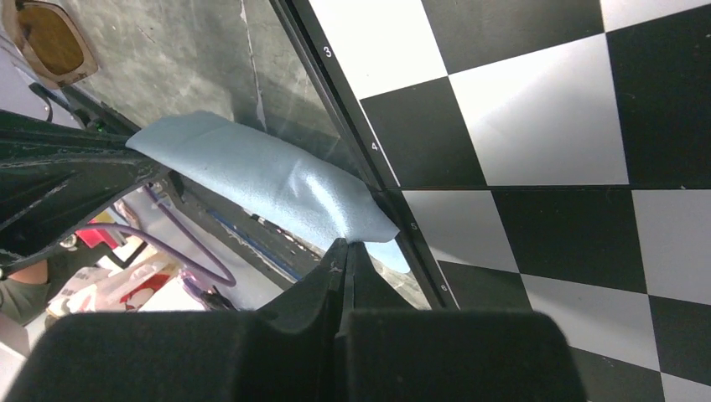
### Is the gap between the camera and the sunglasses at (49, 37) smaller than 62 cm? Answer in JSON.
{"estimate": true}

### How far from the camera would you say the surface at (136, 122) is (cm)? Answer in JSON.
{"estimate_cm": 36.2}

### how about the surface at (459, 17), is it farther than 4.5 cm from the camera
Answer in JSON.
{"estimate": true}

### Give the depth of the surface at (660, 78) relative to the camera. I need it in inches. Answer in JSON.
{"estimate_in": 2.7}

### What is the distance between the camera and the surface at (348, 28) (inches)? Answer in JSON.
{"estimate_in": 4.1}

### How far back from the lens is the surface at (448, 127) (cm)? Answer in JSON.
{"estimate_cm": 10.6}

